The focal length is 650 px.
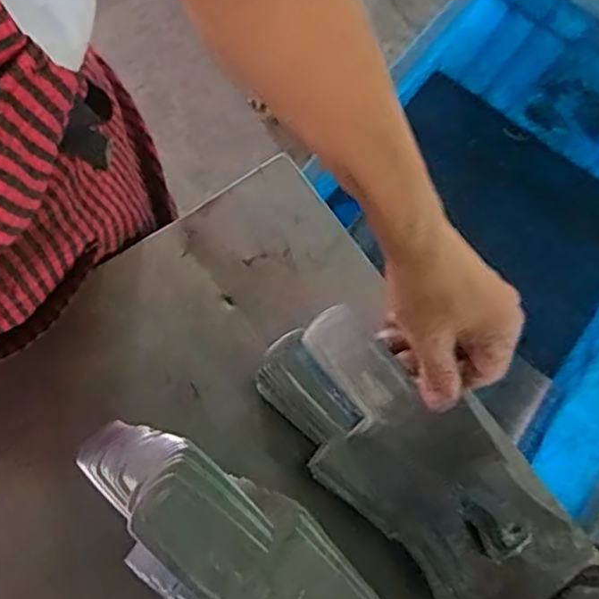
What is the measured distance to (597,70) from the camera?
0.666 metres

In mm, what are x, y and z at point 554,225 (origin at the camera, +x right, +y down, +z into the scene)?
(276, -86, 804)

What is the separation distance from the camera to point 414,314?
39.1 cm

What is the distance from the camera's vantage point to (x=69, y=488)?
0.419 metres

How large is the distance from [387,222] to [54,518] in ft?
0.919

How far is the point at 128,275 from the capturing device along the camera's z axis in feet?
1.511

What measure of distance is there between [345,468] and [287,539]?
97 mm

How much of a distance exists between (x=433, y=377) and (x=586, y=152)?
450 millimetres

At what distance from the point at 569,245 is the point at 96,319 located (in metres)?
0.566

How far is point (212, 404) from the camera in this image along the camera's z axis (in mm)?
445

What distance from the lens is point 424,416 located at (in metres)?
0.437

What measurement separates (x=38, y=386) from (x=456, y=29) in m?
0.556

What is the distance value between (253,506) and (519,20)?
0.544 meters

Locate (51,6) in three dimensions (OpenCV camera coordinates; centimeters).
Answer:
(-9.4, -11.0, 22.7)

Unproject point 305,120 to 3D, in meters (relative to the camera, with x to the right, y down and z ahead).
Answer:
(0.000, -0.100, 0.367)

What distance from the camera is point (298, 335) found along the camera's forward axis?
454mm

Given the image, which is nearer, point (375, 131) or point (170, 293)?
point (375, 131)

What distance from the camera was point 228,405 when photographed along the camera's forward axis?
44.7 cm

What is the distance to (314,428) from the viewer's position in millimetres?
445
